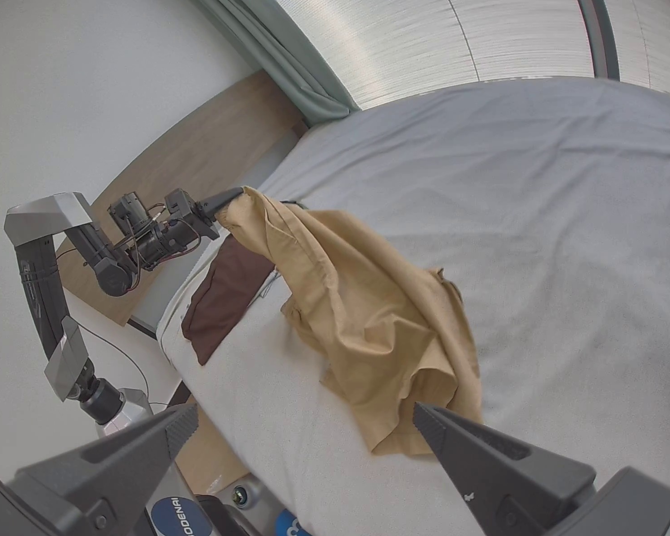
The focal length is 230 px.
Looking at pixel [505, 314] and pixel [115, 128], the one further back is pixel [115, 128].
The actual distance between pixel [480, 151] and pixel [464, 272] is close to 354 mm.
Comparing how far pixel [362, 462] and pixel [321, 403] are from the camera, the nearer is pixel [362, 462].
In camera coordinates, pixel [143, 235] has a depth of 300 mm.
Pixel [362, 462] and pixel [505, 314] are 256 mm apart.
Pixel [464, 272] has a depth from the camera of 329 mm.
Straight-line distance, pixel [143, 235] to pixel [115, 128]: 860 mm.
